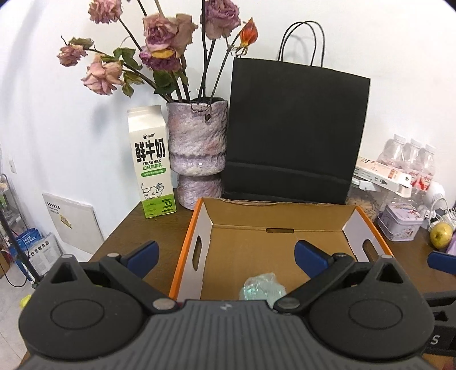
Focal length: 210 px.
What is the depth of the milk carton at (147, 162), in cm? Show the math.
True size: about 7.1 cm
Edge pixels: (133, 164), (169, 159)
Apparent size = sqrt((169 - 133)^2 + (164 - 159)^2) = 36 px
Distance from the camera = focal length * true size / apparent size = 210 * 7.1 / 36 = 41.4 cm
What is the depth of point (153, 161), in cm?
39.6
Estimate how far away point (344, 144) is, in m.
0.339
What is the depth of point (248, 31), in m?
0.206
